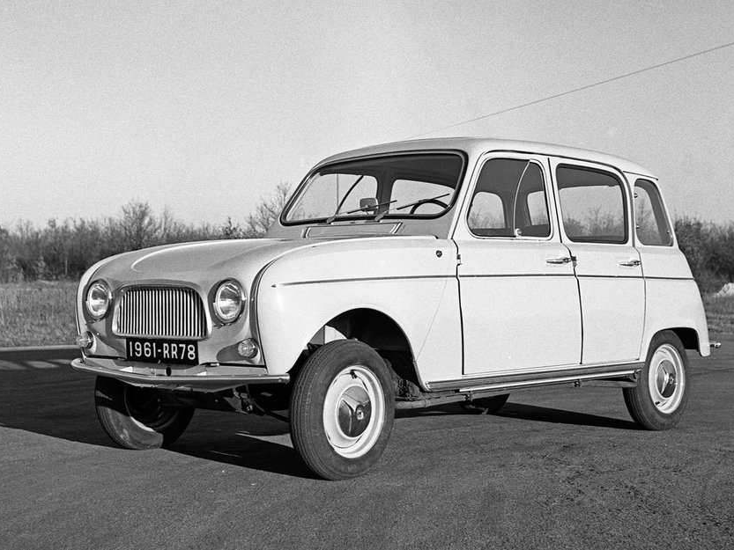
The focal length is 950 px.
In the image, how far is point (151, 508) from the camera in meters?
4.81

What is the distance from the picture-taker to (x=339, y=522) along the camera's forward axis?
4497mm

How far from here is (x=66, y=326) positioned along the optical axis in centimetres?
2103

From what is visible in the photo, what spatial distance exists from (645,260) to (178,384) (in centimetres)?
405

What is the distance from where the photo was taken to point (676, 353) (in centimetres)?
784

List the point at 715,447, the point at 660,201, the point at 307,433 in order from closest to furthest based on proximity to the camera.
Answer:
1. the point at 307,433
2. the point at 715,447
3. the point at 660,201

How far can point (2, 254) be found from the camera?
5659 cm

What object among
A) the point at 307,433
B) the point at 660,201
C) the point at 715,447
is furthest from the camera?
the point at 660,201

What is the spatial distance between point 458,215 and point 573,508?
2225 mm

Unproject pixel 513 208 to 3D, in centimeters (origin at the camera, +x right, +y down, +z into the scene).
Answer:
(109, -50, 704)

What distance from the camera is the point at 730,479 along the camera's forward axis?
5474 mm

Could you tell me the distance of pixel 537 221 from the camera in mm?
7019

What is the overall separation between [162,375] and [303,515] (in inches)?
53.6

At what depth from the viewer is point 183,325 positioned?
543cm

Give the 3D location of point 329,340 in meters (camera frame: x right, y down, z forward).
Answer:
(-0.22, 0.39, 5.70)

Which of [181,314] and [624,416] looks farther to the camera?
[624,416]

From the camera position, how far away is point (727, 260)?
63.9 metres

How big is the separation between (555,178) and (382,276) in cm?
214

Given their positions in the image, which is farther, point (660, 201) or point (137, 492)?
point (660, 201)

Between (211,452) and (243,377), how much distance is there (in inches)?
57.8

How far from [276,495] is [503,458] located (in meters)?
1.73

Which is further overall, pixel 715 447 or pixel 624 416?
pixel 624 416

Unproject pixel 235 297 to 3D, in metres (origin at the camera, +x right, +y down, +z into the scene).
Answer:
(-0.73, 0.12, 5.24)
